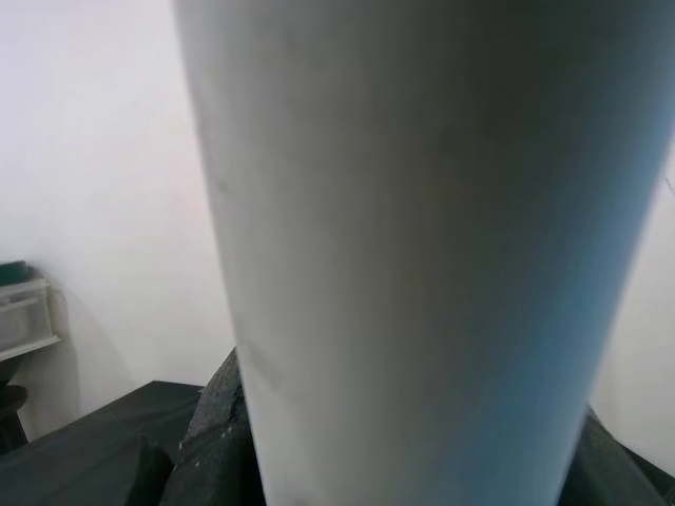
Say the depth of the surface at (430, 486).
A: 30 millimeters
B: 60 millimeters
B
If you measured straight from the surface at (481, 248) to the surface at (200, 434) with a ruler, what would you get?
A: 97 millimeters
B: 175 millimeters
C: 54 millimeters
C
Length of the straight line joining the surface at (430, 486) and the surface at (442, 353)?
22 millimeters
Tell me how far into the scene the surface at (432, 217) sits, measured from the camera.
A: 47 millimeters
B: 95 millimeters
A
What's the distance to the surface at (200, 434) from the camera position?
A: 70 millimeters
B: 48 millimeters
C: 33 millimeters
A
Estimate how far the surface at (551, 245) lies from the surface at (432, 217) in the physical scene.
15 millimeters
